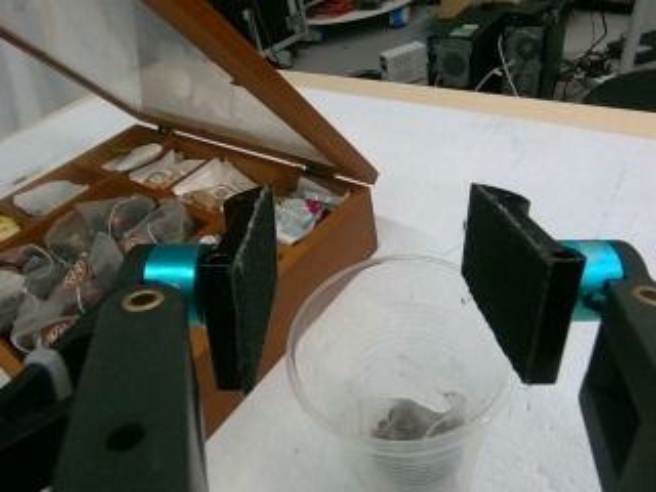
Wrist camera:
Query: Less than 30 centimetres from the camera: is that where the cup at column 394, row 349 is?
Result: yes
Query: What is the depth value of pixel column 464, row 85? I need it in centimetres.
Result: around 152.9 centimetres
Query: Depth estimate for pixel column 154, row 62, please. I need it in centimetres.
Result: around 22.7 centimetres
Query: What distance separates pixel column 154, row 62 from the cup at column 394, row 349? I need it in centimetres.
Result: around 18.4 centimetres
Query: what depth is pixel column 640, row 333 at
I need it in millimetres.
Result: around 63 millimetres
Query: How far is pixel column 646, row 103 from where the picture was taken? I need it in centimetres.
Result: around 78.9 centimetres
